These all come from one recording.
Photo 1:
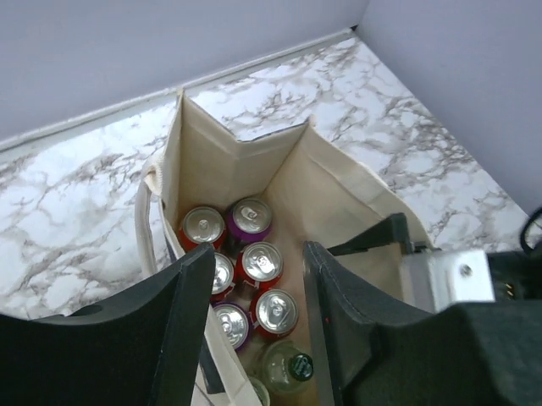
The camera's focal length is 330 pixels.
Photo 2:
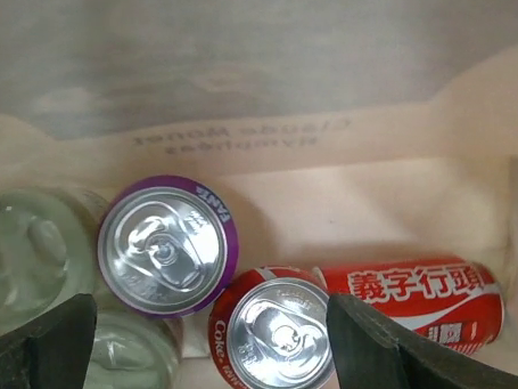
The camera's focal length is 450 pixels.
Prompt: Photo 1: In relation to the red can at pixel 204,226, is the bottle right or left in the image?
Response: Right.

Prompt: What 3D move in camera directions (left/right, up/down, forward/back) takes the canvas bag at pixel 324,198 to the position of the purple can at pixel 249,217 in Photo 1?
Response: Left by 0.087 metres, down by 0.024 metres, forward by 0.121 metres.

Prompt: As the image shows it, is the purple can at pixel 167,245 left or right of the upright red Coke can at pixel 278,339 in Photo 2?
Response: Left.

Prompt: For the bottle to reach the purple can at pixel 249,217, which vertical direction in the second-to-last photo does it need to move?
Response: Up.

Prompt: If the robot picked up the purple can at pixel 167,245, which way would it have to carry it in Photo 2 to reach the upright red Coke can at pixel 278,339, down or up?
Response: Down.

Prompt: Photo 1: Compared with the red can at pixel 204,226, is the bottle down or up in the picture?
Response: Down.

